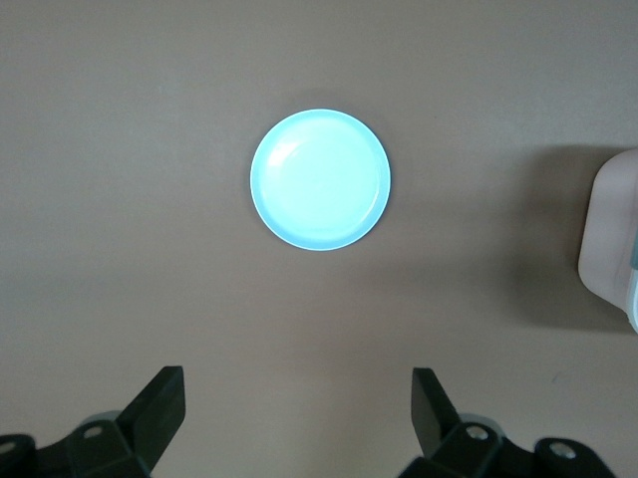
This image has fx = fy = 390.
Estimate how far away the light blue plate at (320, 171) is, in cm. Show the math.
Physical size ≈ 18.5 cm
Opposite edges: (320, 110), (320, 250)
Size in the image = 250 - 110 = 140 px
Distance = focal length × physical size / size in the image = 390 × 18.5 / 140 = 51.5 cm
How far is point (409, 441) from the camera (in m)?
0.598
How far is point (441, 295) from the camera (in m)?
0.551
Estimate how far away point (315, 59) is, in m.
0.499
